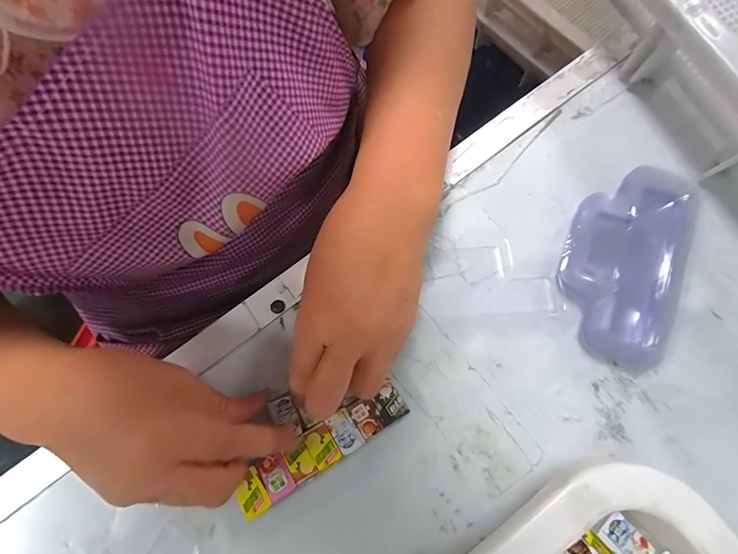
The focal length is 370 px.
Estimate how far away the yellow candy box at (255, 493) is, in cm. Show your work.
Endpoints: (249, 468), (269, 507)
Physical span ≈ 2.7 cm
Span in pixels = sqrt((269 - 249)^2 + (507 - 468)^2) = 44 px
Depth = focal length * physical span / span in pixels = 370 * 2.7 / 44 = 22.7 cm
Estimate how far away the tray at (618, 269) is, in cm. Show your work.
Endpoints: (652, 166), (600, 360)
Physical span ≈ 14.0 cm
Span in pixels = sqrt((652 - 600)^2 + (360 - 166)^2) = 201 px
Depth = focal length * physical span / span in pixels = 370 * 14.0 / 201 = 25.8 cm
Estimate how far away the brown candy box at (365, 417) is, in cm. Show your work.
Endpoints: (355, 399), (377, 433)
Physical span ≈ 2.6 cm
Span in pixels = sqrt((377 - 355)^2 + (433 - 399)^2) = 40 px
Depth = focal length * physical span / span in pixels = 370 * 2.6 / 40 = 24.1 cm
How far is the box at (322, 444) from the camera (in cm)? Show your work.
Endpoints: (312, 428), (332, 465)
Physical span ≈ 2.6 cm
Span in pixels = sqrt((332 - 312)^2 + (465 - 428)^2) = 42 px
Depth = focal length * physical span / span in pixels = 370 * 2.6 / 42 = 22.9 cm
